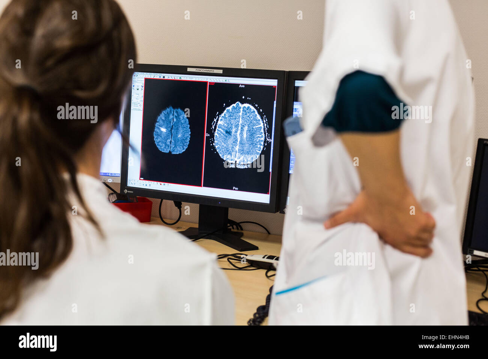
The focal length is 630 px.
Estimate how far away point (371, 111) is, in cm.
89.6
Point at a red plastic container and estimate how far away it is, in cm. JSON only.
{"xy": [138, 208], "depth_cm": 164.9}
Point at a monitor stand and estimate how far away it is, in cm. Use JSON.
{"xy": [217, 228], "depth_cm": 158.4}
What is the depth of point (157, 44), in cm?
168.5
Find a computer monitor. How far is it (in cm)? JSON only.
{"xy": [205, 141], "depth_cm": 152.4}
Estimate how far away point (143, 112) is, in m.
1.569
